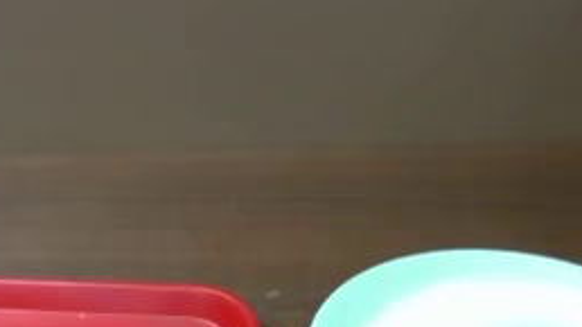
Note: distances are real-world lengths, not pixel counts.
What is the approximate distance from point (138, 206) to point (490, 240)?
10.12 inches

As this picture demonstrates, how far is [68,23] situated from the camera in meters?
0.602

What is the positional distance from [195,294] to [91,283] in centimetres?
6.7

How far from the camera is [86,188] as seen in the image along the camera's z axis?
0.591 m

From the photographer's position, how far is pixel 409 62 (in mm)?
586

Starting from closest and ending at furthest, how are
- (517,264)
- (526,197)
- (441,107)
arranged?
(517,264), (526,197), (441,107)

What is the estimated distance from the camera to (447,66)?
1.918 ft

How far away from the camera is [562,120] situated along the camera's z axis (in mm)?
595

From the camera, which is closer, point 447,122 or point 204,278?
point 204,278

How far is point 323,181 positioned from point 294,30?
0.402 ft

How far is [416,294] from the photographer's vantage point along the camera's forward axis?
1.325 ft

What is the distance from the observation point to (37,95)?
634 millimetres

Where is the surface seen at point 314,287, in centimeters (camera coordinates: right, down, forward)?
(1.4, 7.5, 44.3)

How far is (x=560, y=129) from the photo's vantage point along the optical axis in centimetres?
59.8

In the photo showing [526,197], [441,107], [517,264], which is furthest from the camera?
[441,107]

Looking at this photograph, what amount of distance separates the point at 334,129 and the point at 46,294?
0.921 feet

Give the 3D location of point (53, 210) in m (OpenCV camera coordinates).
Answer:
(-0.186, 0.037, 0.562)

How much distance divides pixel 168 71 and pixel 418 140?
21.7 centimetres

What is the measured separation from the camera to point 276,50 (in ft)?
1.947

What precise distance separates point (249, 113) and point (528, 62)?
227mm

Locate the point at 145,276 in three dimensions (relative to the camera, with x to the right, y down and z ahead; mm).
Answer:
(-94, 73, 469)

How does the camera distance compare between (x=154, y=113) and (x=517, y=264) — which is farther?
(x=154, y=113)

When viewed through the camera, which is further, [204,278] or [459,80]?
[459,80]
